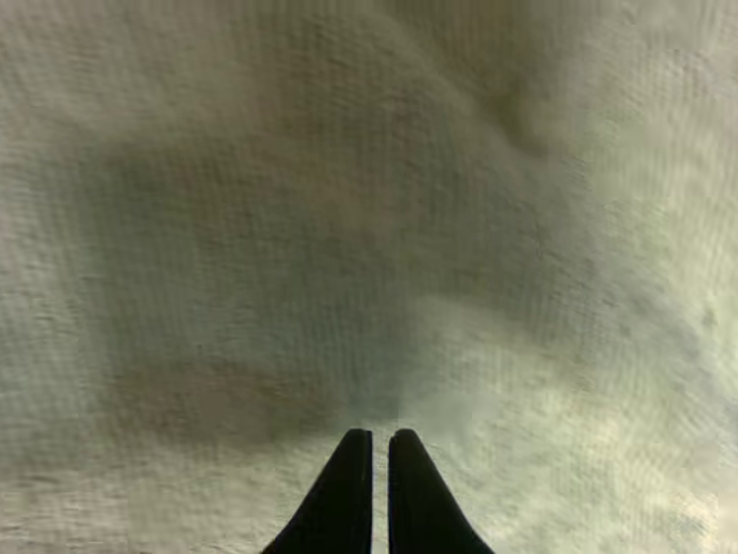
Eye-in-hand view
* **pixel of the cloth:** 342,231
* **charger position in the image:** Not in the image
